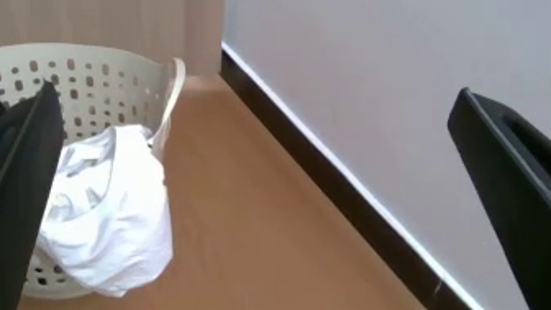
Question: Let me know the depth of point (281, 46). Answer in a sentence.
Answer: The camera is separated from point (281, 46) by 119.3 cm.

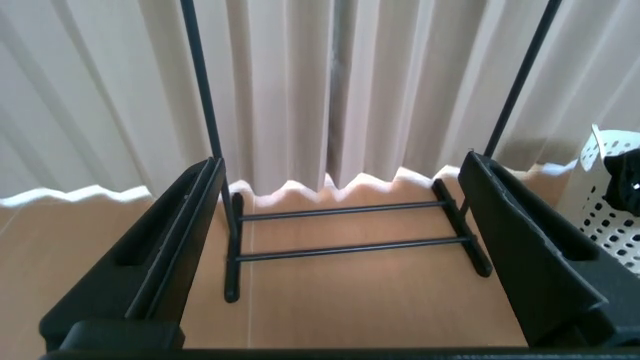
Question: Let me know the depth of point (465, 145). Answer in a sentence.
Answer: The camera is separated from point (465, 145) by 124.1 cm.

